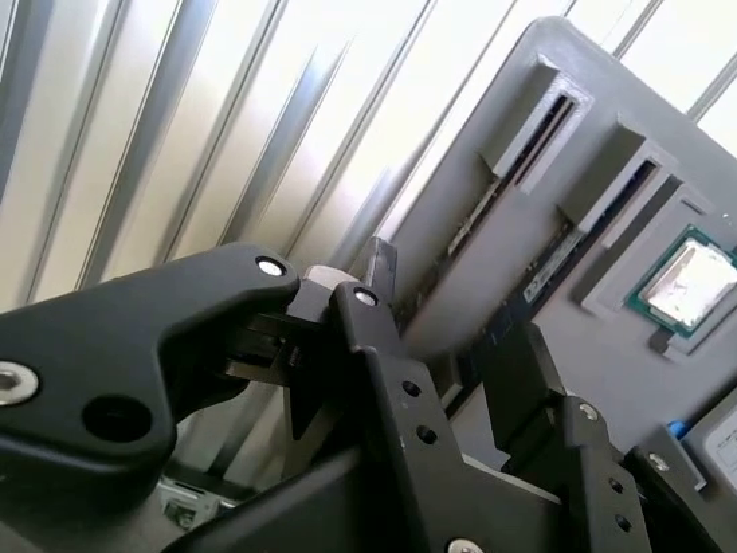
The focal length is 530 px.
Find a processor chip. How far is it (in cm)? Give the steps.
Pixel: (696, 274)
Edges: (654, 319), (721, 249)
Apparent span = √((721 - 654)² + (319 - 249)²) = 97 px
True span ≈ 3.6 cm
Depth = focal length × true span / apparent span = 530 × 3.6 / 97 = 19.7 cm
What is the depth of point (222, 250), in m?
0.101
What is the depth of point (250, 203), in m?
0.197
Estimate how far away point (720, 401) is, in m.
0.254
